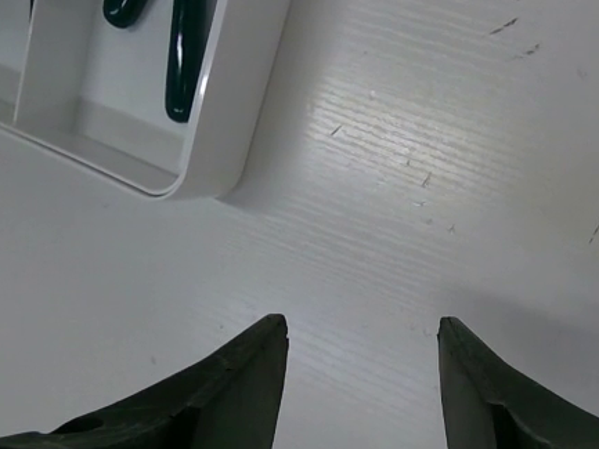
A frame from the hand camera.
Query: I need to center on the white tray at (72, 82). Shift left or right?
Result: left
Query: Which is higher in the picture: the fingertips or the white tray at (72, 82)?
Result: the white tray at (72, 82)
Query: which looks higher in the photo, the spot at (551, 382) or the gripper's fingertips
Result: the gripper's fingertips
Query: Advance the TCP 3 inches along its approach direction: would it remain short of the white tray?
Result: yes
